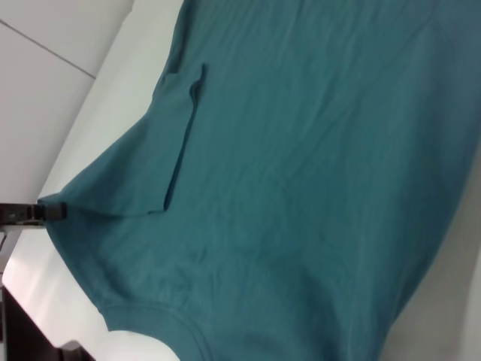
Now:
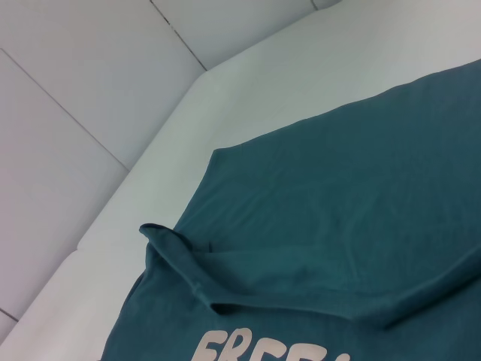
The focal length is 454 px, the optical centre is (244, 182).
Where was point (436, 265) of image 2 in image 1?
out of view
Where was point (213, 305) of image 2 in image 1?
out of view
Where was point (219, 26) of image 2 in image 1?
out of view
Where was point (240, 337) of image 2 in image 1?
out of view
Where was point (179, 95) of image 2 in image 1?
out of view
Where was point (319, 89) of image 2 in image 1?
out of view
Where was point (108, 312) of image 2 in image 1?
[167, 33]
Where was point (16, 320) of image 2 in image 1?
[95, 77]
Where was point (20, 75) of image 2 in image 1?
out of view
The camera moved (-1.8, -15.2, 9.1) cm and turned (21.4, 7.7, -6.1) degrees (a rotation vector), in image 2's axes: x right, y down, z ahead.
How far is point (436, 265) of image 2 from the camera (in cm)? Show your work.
Match in image 1: out of view, so can't triangulate
Depth by eye ≈ 33.7 cm
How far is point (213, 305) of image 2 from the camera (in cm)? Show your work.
Match in image 1: out of view, so can't triangulate
Depth by eye ≈ 47.3 cm
